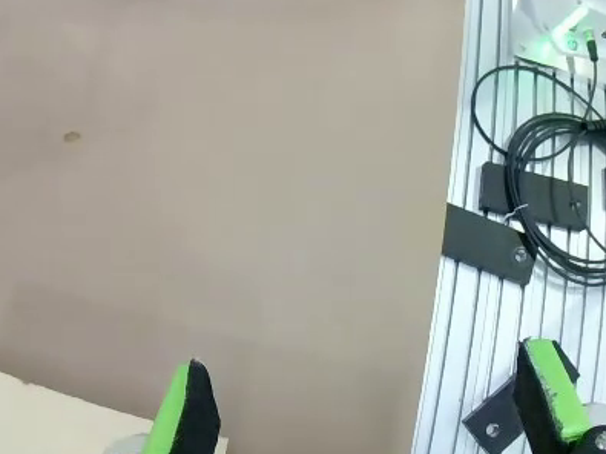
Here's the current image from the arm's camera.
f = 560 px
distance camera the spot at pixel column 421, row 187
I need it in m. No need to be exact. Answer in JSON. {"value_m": 0.51}
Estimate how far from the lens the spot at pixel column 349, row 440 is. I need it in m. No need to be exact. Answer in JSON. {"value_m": 0.45}
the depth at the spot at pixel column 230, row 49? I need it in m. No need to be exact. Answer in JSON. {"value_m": 0.53}
